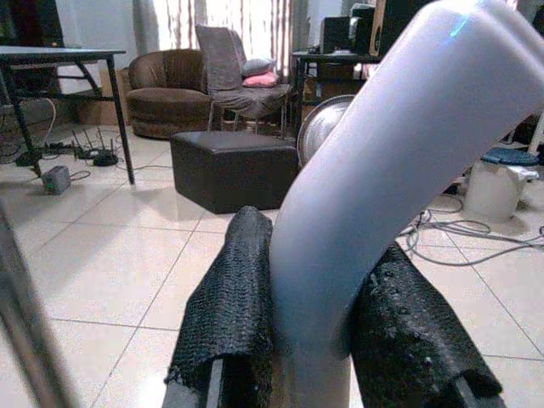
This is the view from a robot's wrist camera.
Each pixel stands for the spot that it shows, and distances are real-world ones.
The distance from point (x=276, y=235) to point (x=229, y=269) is 12 mm.
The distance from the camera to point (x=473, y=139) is 61 mm.
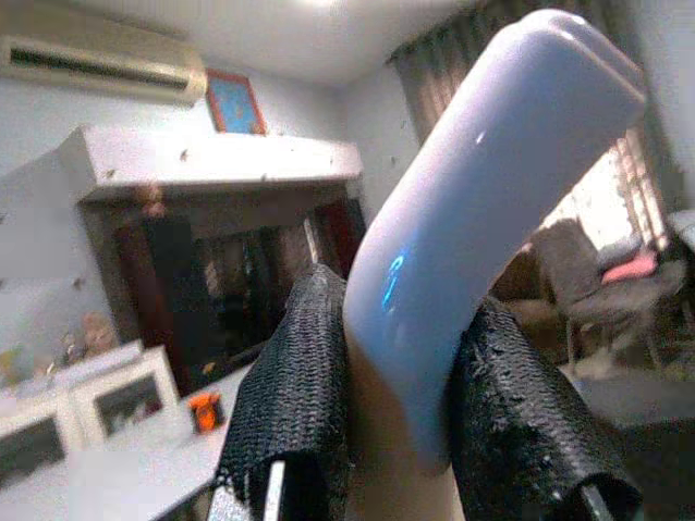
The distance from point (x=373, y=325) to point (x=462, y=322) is 14 mm.
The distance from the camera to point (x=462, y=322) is 69 mm.
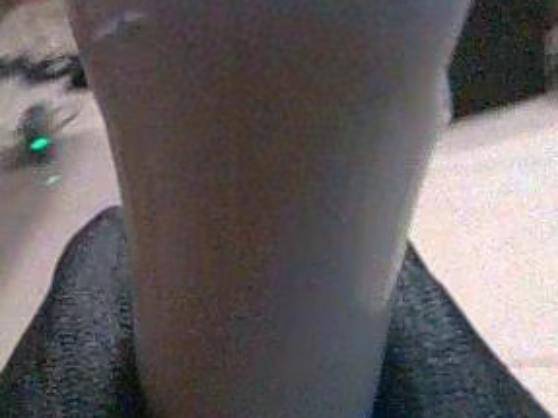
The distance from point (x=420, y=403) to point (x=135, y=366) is 22 mm.
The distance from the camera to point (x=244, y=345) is 61 mm.
